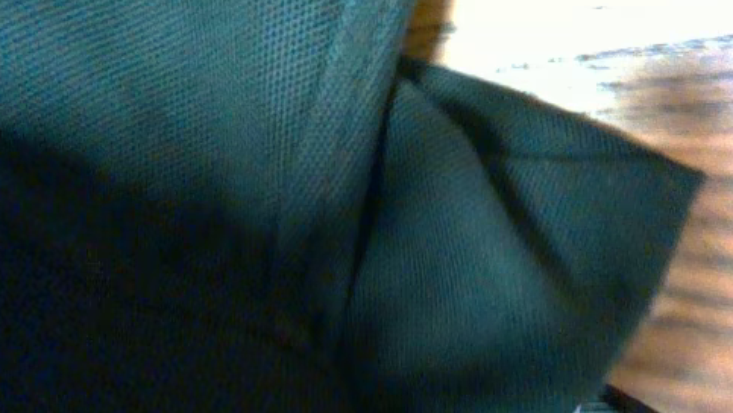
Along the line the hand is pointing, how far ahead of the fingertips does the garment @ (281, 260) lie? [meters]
Roughly 0.021 m.
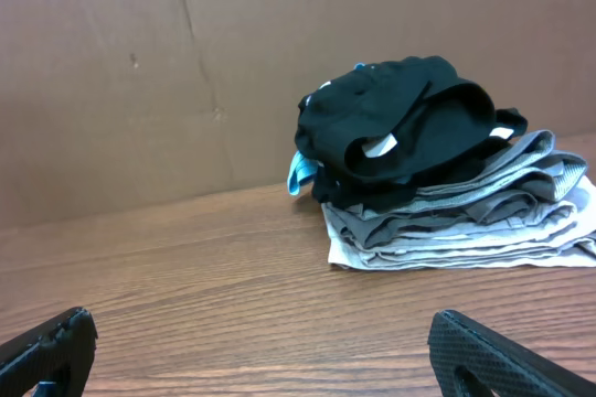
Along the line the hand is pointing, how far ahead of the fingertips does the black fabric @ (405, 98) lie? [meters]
Roughly 0.294 m.
